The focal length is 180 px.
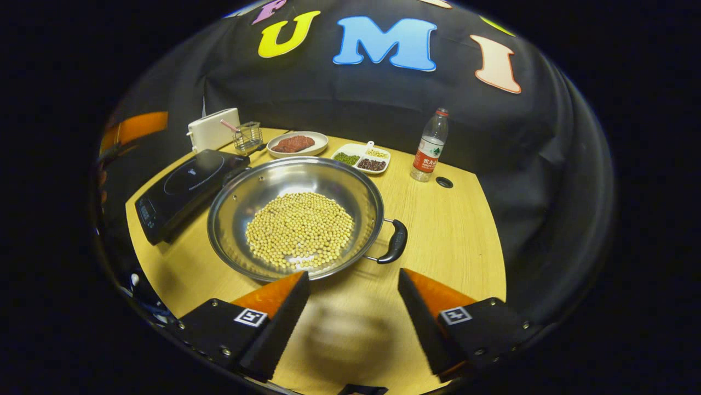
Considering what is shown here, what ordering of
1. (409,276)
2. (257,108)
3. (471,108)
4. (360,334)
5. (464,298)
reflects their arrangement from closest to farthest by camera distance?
(464,298), (409,276), (360,334), (471,108), (257,108)

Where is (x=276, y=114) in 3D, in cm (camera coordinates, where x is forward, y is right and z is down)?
(64.8, -33.7, -44.4)

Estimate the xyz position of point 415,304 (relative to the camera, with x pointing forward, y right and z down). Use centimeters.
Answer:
(9.3, 4.3, 7.7)

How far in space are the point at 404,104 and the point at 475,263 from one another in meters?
0.534

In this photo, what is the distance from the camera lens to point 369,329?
0.163m

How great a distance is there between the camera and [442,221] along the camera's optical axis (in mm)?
328

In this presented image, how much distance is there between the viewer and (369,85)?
1.512ft

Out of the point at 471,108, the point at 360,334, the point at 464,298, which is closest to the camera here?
the point at 464,298

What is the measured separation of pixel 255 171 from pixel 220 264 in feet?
0.643

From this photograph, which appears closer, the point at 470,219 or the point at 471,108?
the point at 470,219

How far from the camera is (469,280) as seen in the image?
21.3cm

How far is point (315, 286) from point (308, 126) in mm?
664

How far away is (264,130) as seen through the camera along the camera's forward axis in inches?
27.42

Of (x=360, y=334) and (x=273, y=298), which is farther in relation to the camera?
(x=360, y=334)

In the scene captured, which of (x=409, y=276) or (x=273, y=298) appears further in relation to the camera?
(x=409, y=276)

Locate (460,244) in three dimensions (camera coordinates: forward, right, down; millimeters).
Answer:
(277, 204, 92)

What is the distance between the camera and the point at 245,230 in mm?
246

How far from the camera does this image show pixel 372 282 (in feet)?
0.725

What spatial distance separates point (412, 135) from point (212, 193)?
61.5cm

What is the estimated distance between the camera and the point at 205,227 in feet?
0.823

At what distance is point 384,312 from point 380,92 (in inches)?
25.08

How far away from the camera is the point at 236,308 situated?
0.065 meters

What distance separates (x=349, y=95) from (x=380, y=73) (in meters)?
0.144
